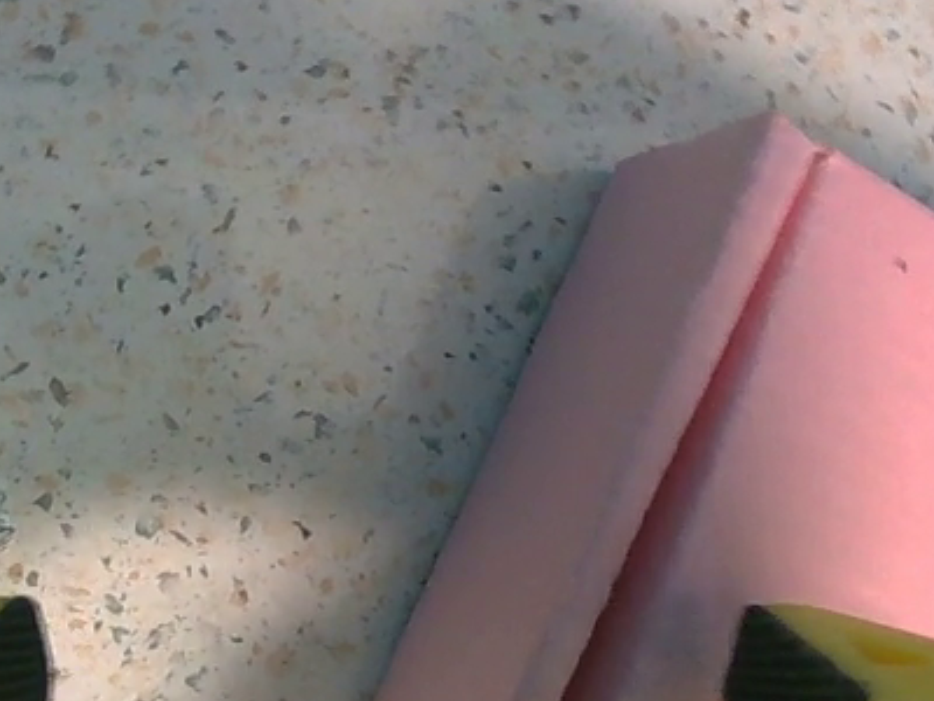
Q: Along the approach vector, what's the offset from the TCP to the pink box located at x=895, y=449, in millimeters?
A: 20 mm
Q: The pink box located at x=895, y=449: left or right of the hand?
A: right
